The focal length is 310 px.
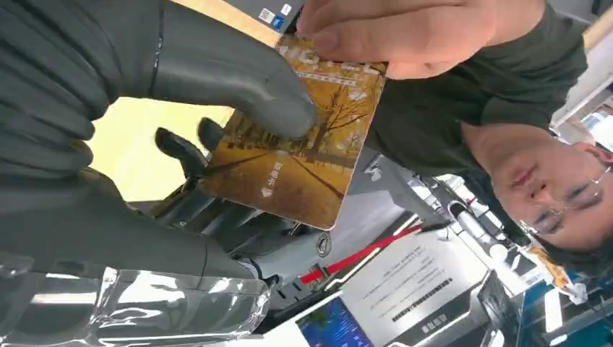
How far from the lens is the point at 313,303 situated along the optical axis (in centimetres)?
138.8

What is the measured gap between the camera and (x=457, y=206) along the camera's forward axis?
5.264 ft
